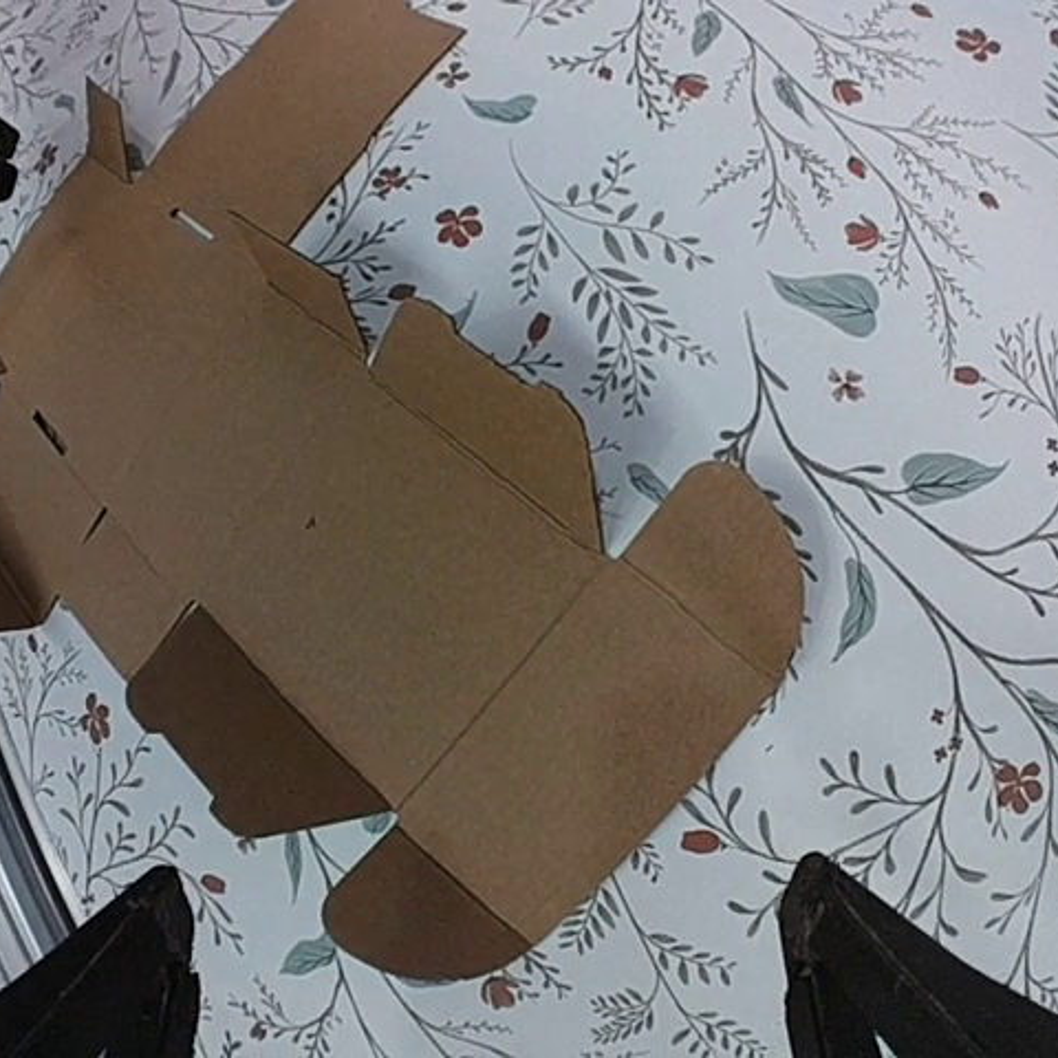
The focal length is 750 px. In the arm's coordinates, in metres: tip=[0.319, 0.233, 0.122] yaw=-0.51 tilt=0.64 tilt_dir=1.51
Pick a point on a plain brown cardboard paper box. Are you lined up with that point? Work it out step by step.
Plain brown cardboard paper box: pixel (333, 560)
Spot straight below the gripper: (610, 763)
Error right in the picture ≈ -0.086 m
Error up in the picture ≈ 0.061 m
Picture right, in the arm's axes = (cos(yaw), sin(yaw)) = (cos(-0.51), sin(-0.51)) = (0.873, -0.488)
Picture up, in the arm's axes = (-sin(yaw), cos(yaw)) = (0.488, 0.873)
Move = error right · picture right + error up · picture up = -0.086 · (0.873, -0.488) + 0.061 · (0.488, 0.873) = (-0.045, 0.095) m
Target = tip + move = (0.319, 0.233) + (-0.045, 0.095) = (0.274, 0.328) m
Distance to move = √((-0.045)² + 0.095²) = 0.105 m
Lined up (within 0.02 m)? 0.105 ≥ 0.02, so no
